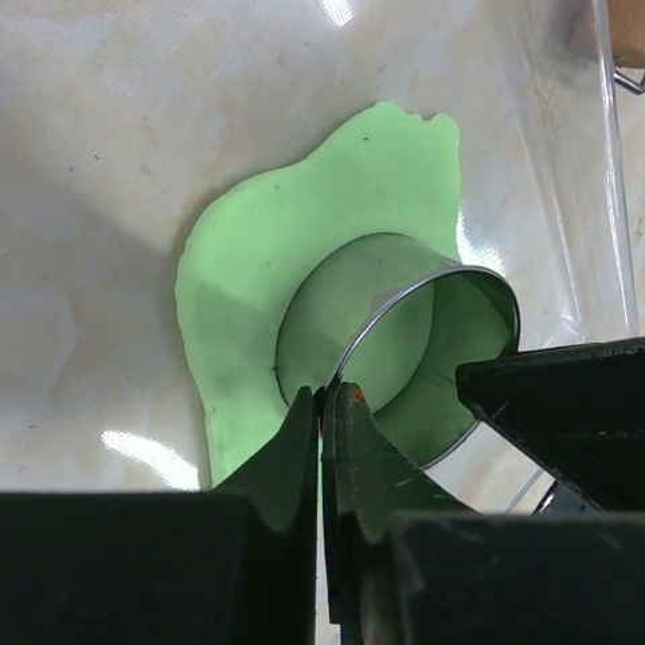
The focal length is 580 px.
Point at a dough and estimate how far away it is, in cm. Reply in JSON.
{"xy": [375, 184], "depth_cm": 16.6}
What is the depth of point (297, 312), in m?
0.163
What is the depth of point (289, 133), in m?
0.147
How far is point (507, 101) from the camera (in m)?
0.192
